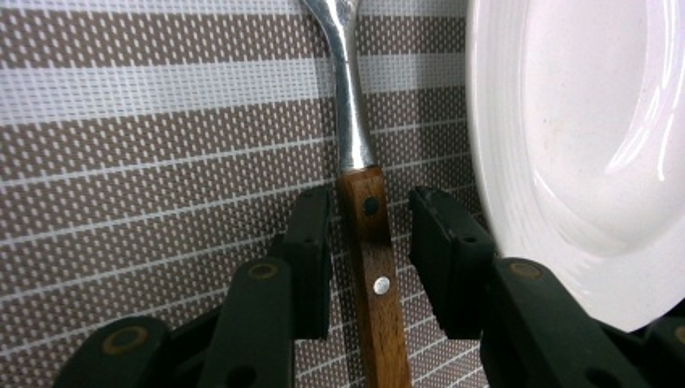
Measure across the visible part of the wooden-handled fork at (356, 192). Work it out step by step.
Actual size ≈ 1.2 cm
Edges: (339, 196), (384, 188)
Size in the image = √((384 − 339)² + (196 − 188)²) = 46 px
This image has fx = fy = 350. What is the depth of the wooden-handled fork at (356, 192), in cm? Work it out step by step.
Distance = focal length × actual size ÷ size in the image = 350 × 1.2 ÷ 46 = 9.1 cm
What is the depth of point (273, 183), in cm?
10.1
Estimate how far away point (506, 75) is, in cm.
9.3
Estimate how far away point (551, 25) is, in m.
0.128
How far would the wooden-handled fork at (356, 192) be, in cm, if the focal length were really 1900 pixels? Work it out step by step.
Distance = focal length × actual size ÷ size in the image = 1900 × 1.2 ÷ 46 = 49.6 cm
